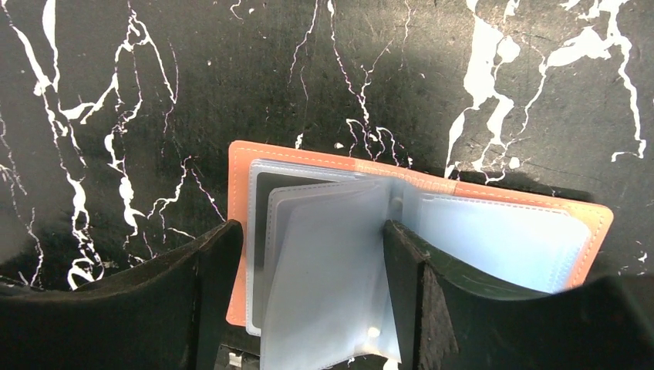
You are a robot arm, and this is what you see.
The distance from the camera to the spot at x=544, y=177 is 0.13 metres.
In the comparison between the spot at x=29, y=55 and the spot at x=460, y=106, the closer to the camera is the spot at x=460, y=106.
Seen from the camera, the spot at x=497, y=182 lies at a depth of 0.14 metres.
